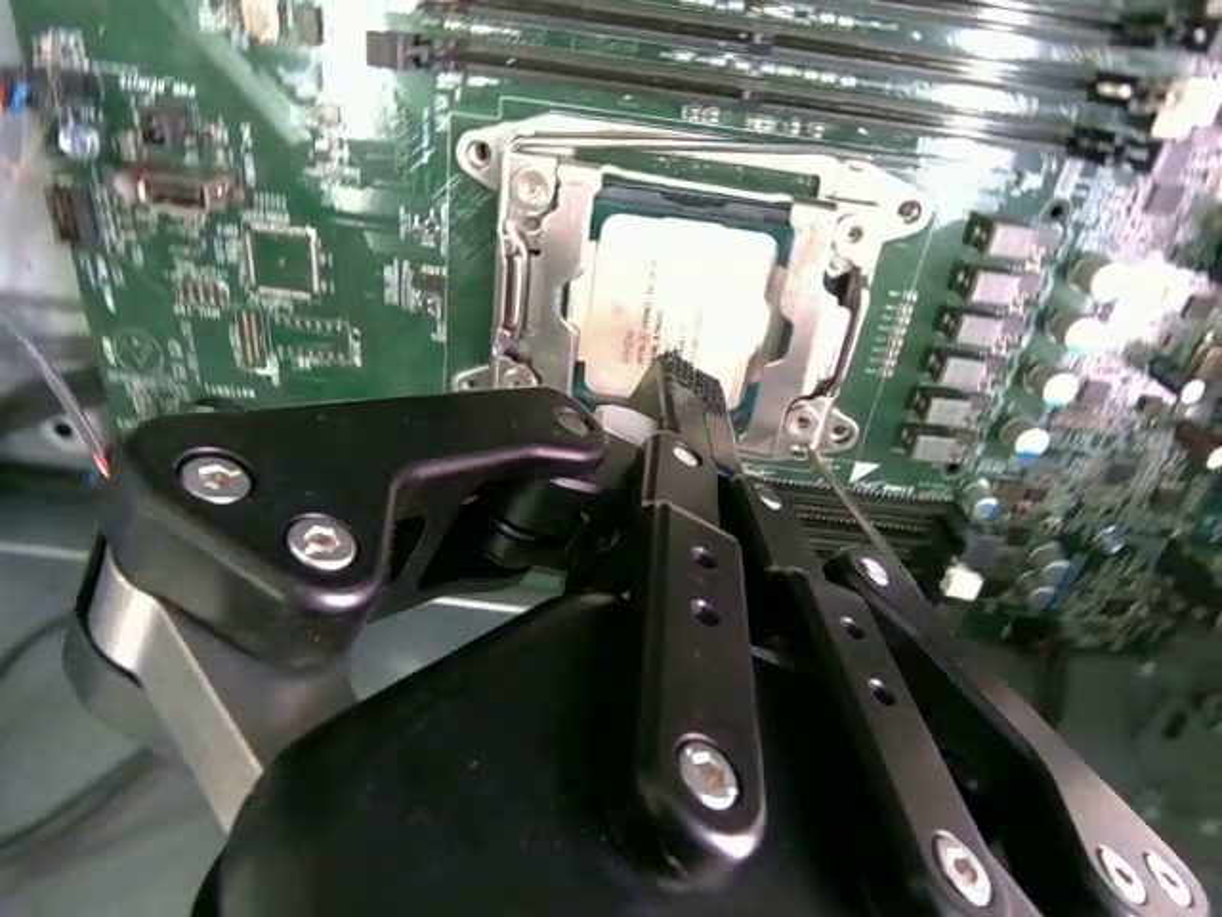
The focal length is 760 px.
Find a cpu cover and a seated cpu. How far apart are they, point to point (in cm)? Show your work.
Cpu cover: at (514, 285), depth ≈ 17.1 cm
Seated cpu: at (678, 277), depth ≈ 16.6 cm
Difference across the image ≈ 3.7 cm
Depth difference = 17.1 − 16.6 = 0.5 cm
Straight-line distance = √(difference across the image² + depth difference²) = √(3.7² + 0.5²) = 3.7 cm
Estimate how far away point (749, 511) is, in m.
0.119
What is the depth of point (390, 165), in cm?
16.4
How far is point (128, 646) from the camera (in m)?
0.075
